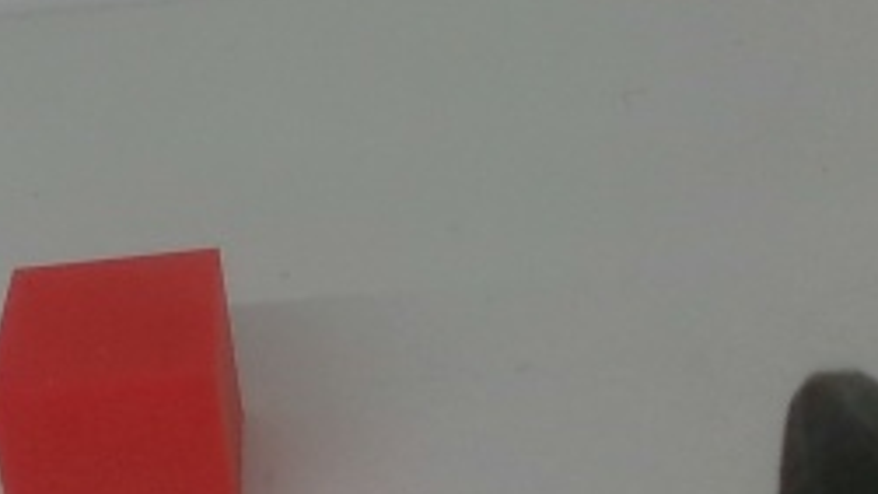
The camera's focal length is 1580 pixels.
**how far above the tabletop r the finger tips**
173 mm.

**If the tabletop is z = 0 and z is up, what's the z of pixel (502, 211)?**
0 mm.

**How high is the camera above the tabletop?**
252 mm.

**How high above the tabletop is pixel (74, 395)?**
53 mm.

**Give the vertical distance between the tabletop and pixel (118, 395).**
52 mm.

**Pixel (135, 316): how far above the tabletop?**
56 mm.

